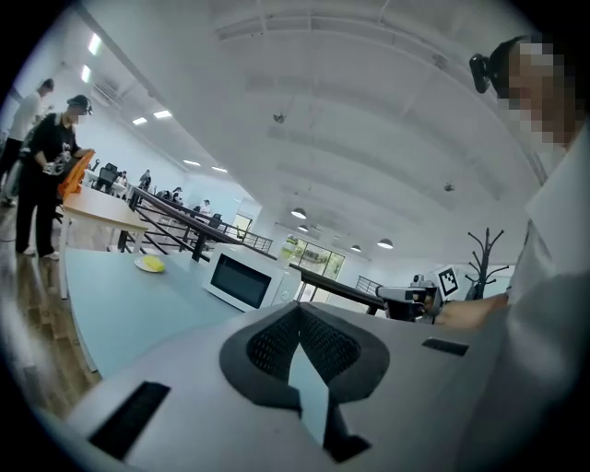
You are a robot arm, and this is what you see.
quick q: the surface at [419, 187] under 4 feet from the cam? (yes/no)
No.

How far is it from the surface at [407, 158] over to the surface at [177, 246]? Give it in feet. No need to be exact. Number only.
16

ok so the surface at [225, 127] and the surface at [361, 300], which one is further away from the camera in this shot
surface at [225, 127]

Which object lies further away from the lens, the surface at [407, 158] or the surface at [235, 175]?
surface at [235, 175]

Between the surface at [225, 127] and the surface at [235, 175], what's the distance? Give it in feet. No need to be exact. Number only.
4

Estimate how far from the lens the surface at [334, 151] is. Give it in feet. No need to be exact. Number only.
10

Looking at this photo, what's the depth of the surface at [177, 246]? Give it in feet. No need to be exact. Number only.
8

